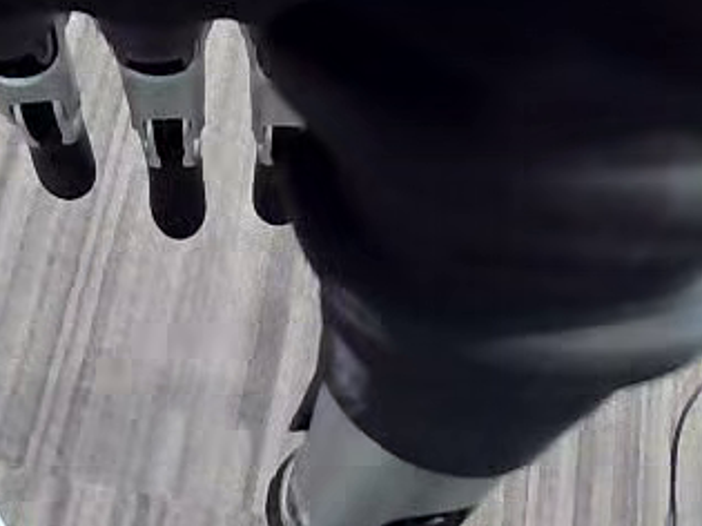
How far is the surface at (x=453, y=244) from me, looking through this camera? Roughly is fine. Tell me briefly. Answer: Approximately 7 centimeters.
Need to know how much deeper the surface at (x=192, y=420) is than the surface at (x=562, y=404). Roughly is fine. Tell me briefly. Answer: Roughly 59 centimeters farther from the camera.
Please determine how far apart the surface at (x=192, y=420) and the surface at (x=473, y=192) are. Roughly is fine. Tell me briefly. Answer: About 66 centimeters, straight-line.
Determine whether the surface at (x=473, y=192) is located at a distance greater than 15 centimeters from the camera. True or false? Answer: False
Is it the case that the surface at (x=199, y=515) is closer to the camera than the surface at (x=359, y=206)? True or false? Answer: False
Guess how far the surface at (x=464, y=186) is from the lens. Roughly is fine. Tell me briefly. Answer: Estimated at 7 centimeters.
